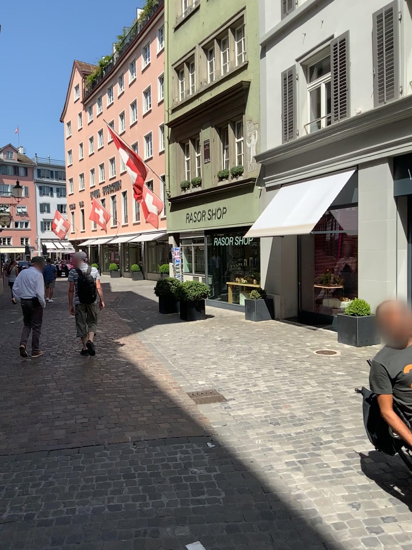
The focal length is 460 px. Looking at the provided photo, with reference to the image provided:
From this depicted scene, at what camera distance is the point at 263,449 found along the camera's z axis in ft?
12.5

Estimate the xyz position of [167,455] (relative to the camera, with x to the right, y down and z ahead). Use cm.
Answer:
(-32, 147, 369)

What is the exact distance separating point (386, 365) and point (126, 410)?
8.92 feet

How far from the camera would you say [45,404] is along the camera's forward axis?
4.88 m

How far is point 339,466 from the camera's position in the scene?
11.4 feet

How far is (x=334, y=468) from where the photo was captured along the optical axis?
345 cm

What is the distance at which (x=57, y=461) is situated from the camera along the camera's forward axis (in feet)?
11.8

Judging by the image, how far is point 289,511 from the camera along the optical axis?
9.52ft

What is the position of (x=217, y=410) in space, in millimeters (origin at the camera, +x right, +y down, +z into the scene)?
(101, 1403, 4691)

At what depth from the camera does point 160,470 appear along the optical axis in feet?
11.2

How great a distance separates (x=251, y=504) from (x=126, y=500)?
0.82 metres

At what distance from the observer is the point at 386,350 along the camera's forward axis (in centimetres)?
317

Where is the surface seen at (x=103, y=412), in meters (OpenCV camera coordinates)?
(-1.06, 1.41, 4.65)

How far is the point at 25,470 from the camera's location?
346 cm
